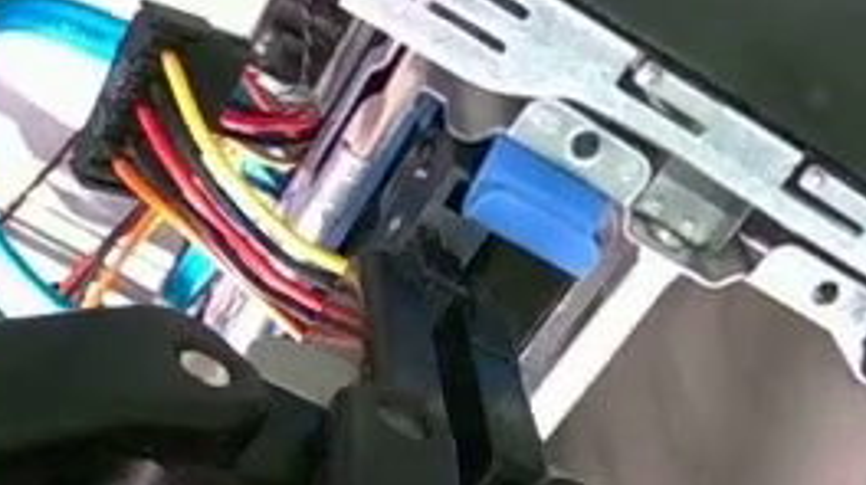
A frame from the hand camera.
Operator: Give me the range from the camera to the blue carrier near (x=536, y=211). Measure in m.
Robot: 0.151
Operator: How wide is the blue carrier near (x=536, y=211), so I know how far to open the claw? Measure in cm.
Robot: 1.1
